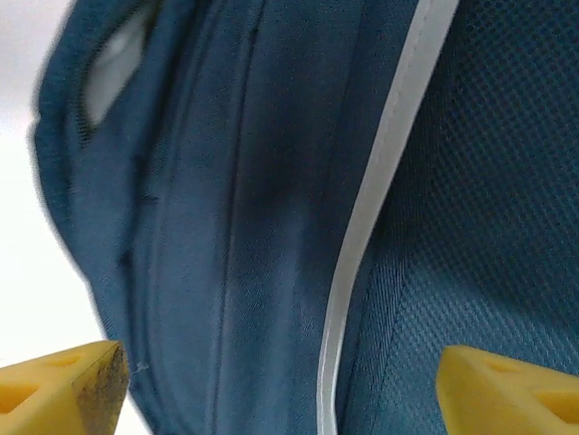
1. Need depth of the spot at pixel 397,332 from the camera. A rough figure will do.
5 in.
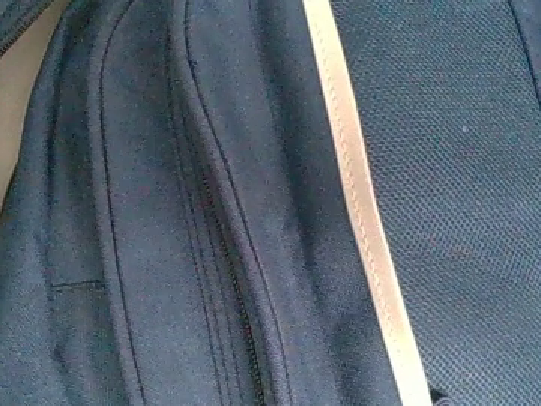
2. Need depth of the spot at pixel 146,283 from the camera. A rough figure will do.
8 in.
